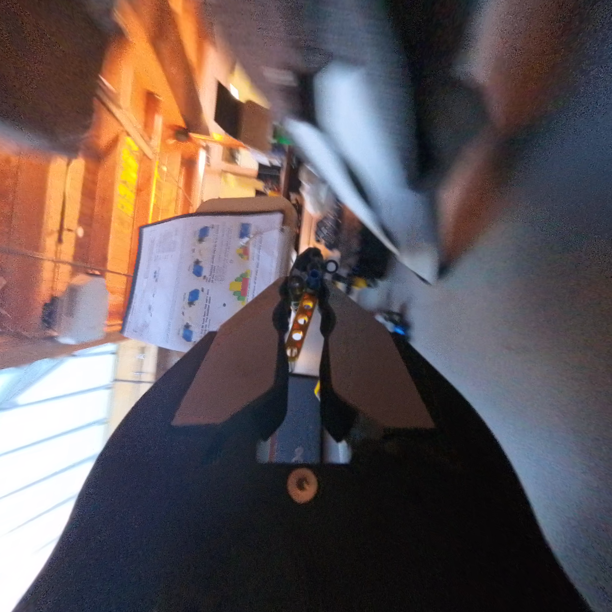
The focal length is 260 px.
What's the z-distance of point <236, 284> from the camera? Roughly is fine.
The camera is separated from point <236, 284> by 0.49 m.
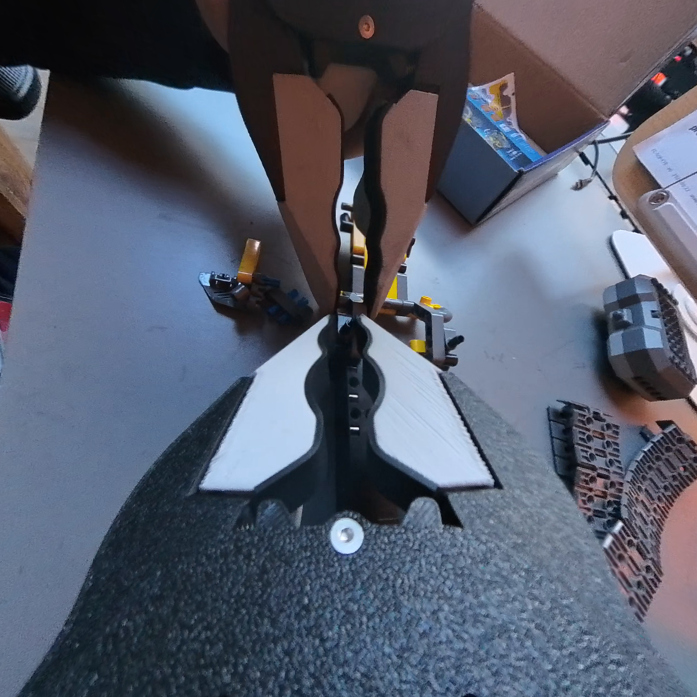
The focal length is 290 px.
What's the z-distance of point <140, 370> from the camera? Roughly is fine.
The camera is separated from point <140, 370> by 0.15 m.
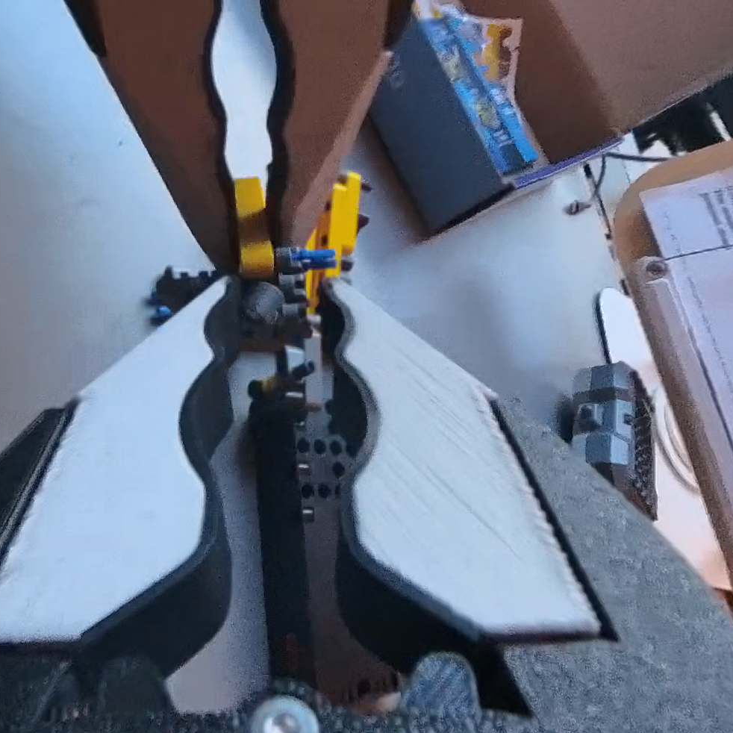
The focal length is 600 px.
What's the z-distance of point <513, 381> from the camera? Roughly is fine.
The camera is separated from point <513, 381> by 0.38 m.
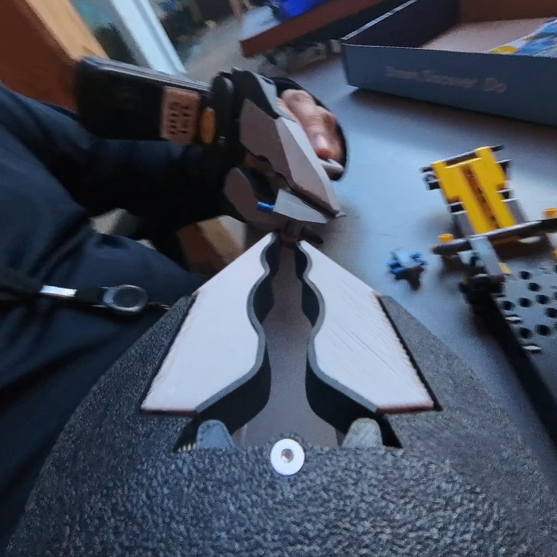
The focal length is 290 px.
What's the z-distance of point <426, 277> from the camera? Roughly is fine.
The camera is separated from point <426, 277> by 0.20 m.
